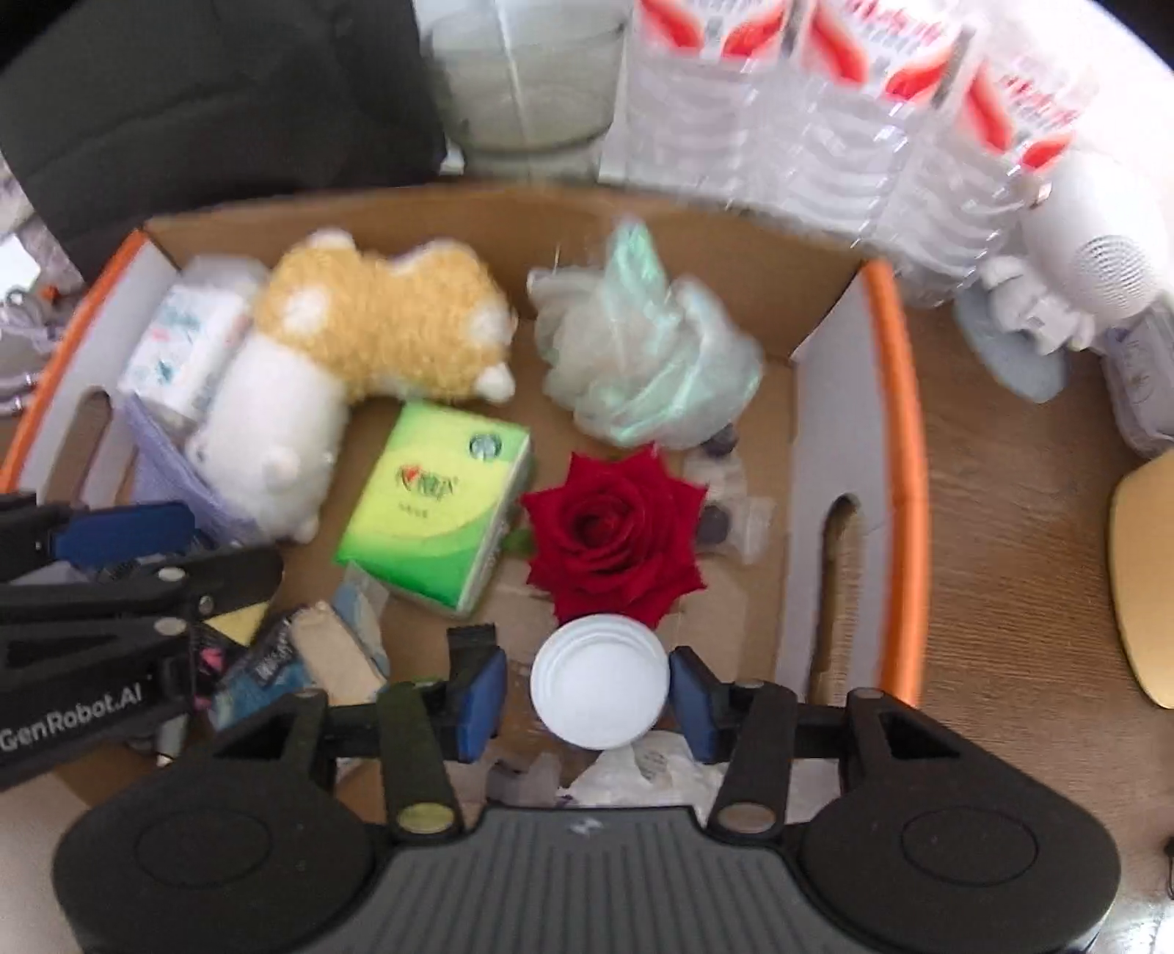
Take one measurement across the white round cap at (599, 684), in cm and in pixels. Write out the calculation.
Actual size ≈ 3.7 cm
Opposite edges: (599, 614), (599, 750)
Apparent size = 750 − 614 = 136 px
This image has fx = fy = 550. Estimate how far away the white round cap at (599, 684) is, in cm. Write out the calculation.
Distance from the camera = focal length × actual size / apparent size = 550 × 3.7 / 136 = 15.0 cm
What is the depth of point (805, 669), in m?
0.15
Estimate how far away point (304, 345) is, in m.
0.16
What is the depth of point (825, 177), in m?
0.18
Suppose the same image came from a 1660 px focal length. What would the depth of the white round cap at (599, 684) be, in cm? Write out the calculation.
Distance from the camera = focal length × actual size / apparent size = 1660 × 3.7 / 136 = 45.2 cm
